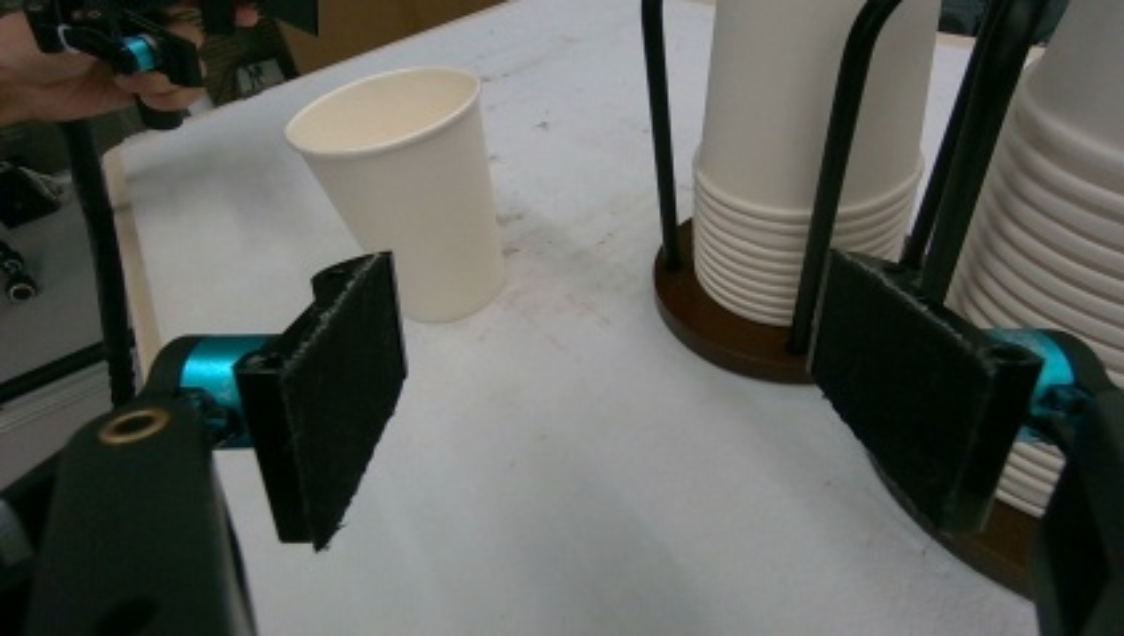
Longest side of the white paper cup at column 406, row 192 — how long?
Approx. 10.5 centimeters
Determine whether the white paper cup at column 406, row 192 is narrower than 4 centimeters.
Nope
